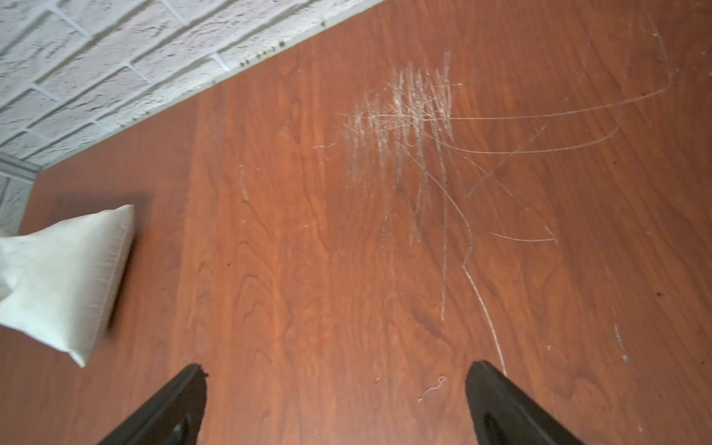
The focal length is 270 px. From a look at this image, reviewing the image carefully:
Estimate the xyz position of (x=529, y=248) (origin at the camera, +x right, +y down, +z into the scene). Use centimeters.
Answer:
(13.2, 1.9, 22.0)

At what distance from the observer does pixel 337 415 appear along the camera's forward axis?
233 millimetres

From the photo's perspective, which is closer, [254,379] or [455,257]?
[455,257]

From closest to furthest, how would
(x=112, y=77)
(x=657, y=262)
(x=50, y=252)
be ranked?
(x=657, y=262), (x=50, y=252), (x=112, y=77)

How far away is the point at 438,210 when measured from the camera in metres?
0.253

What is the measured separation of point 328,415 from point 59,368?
0.437 m

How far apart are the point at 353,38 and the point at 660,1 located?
0.909ft

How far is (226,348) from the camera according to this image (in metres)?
0.289

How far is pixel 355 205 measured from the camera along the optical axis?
283 mm

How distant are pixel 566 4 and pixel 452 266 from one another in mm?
249

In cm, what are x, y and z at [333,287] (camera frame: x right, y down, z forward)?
(-2.3, 5.9, 26.7)

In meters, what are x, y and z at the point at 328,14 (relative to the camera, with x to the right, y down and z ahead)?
(-0.040, -0.276, 0.389)

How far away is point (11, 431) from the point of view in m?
0.374

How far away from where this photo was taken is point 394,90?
30.6 centimetres

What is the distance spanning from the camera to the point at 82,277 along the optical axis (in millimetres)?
328

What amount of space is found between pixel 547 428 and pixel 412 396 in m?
0.173

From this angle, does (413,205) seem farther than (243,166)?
No

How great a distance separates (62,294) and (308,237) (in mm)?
319

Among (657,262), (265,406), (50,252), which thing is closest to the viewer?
(657,262)

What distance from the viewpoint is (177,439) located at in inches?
3.04

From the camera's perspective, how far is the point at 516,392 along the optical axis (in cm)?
7.9

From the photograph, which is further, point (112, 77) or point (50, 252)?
point (112, 77)

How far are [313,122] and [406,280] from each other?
0.684 feet
